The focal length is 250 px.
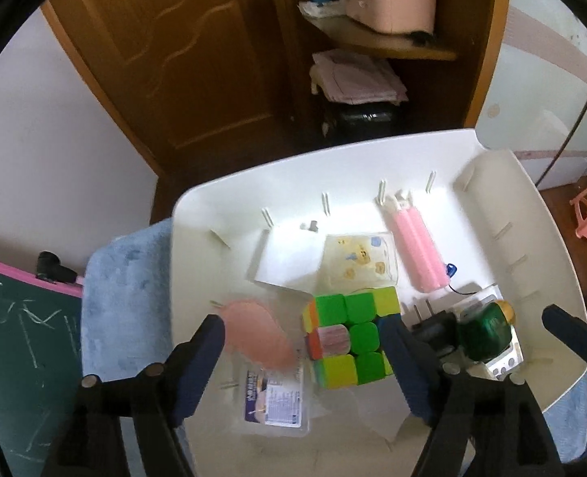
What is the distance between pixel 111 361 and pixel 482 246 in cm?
44.7

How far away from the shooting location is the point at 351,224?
0.244 meters

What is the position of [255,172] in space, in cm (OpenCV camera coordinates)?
(-2.9, -5.2, 18.9)

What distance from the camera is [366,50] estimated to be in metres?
0.398

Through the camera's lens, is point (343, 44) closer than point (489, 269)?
No

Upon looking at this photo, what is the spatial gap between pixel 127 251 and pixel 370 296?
0.310 m

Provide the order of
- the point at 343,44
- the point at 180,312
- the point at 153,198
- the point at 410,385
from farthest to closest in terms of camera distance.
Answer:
the point at 153,198 > the point at 343,44 > the point at 180,312 > the point at 410,385

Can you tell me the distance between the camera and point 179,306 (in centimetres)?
15.3

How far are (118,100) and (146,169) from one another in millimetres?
417

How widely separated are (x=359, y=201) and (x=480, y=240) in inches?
5.49

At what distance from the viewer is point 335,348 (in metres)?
0.124

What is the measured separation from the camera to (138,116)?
2.946ft

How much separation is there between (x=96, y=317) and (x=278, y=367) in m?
0.274

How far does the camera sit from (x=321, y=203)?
23.8 centimetres

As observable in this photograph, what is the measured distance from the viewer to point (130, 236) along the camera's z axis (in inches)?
11.72

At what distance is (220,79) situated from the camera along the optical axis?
0.869 metres

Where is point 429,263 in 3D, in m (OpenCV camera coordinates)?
(0.118, 0.020, 0.195)

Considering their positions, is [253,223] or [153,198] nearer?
[253,223]

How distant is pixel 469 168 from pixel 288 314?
241mm

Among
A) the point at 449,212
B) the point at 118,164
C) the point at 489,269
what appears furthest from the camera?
the point at 118,164

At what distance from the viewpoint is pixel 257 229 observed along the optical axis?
25.4cm

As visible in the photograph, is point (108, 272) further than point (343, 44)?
No

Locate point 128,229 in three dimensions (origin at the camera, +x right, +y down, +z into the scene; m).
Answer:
(-0.728, -0.051, 0.929)
